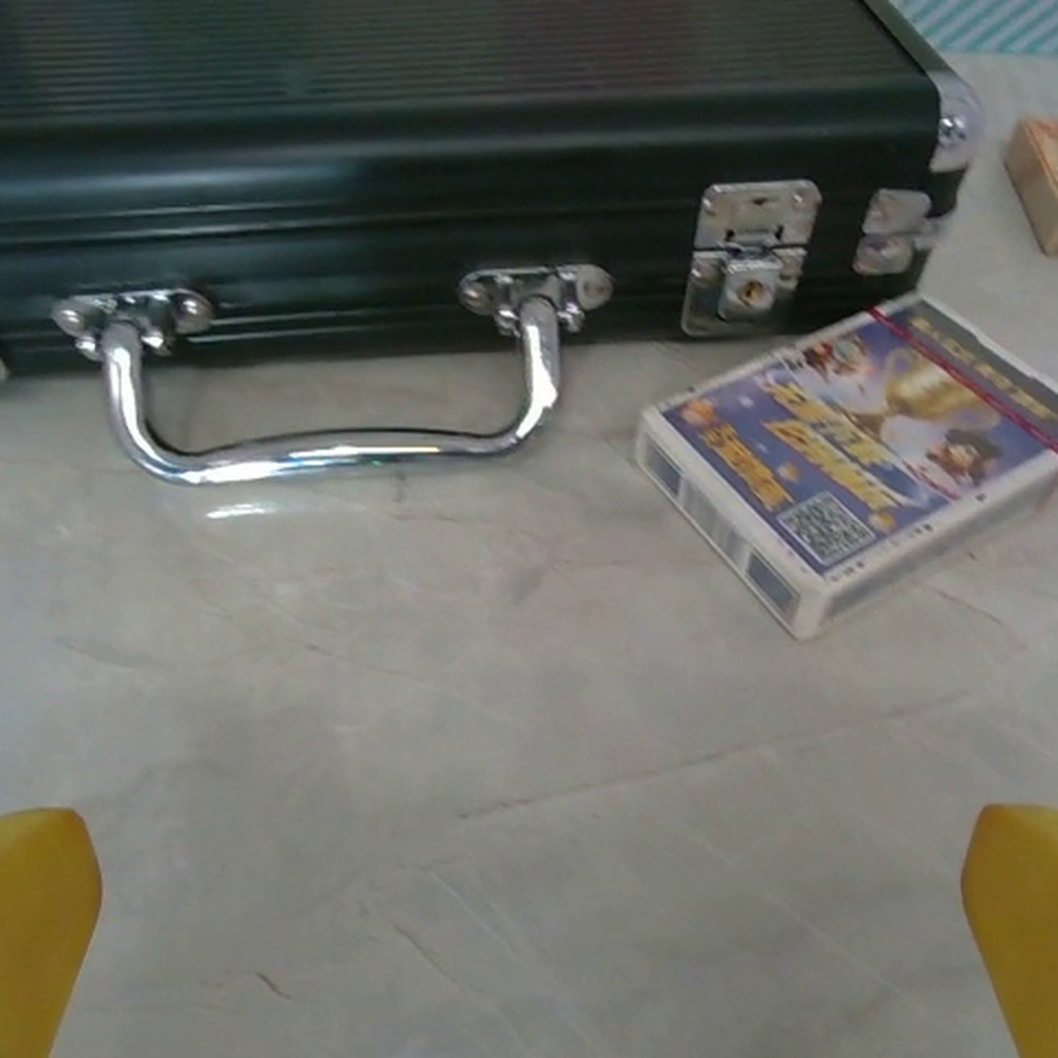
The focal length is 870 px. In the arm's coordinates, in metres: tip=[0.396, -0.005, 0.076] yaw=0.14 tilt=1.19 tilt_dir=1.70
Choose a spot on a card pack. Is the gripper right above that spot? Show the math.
Card pack: at (865, 452)
Where the gripper would land: (521, 1000)
Offset right in the picture ≈ 0.074 m
Offset up in the picture ≈ 0.100 m
Picture right, in the arm's axes = (cos(yaw), sin(yaw)) = (cos(0.14), sin(0.14)) = (0.990, 0.140)
Picture up, in the arm's axes = (-sin(yaw), cos(yaw)) = (-0.140, 0.990)
Move = offset right × picture right + offset up × picture up = 0.074 × (0.990, 0.140) + 0.100 × (-0.140, 0.990) = (0.059, 0.109) m
Goal = tip + move = (0.396, -0.005) + (0.059, 0.109) = (0.455, 0.104) m
Length of the move = √(0.059² + 0.109²) = 0.124 m
Lined up (within 0.02 m)? 0.124 ≥ 0.02, so no
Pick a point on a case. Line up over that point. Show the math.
Case: at (358, 131)
Where the gripper would land: (521, 1000)
Offset right in the picture ≈ -0.035 m
Offset up in the picture ≈ 0.148 m
Picture right, in the arm's axes = (cos(yaw), sin(yaw)) = (cos(0.14), sin(0.14)) = (0.990, 0.140)
Picture up, in the arm's axes = (-sin(yaw), cos(yaw)) = (-0.140, 0.990)
Move = offset right × picture right + offset up × picture up = -0.035 × (0.990, 0.140) + 0.148 × (-0.140, 0.990) = (-0.055, 0.142) m
Goal = tip + move = (0.396, -0.005) + (-0.055, 0.142) = (0.341, 0.137) m
Length of the move = √((-0.055)² + 0.142²) = 0.152 m
Lined up already (within 0.02 m)? 0.152 ≥ 0.02, so no
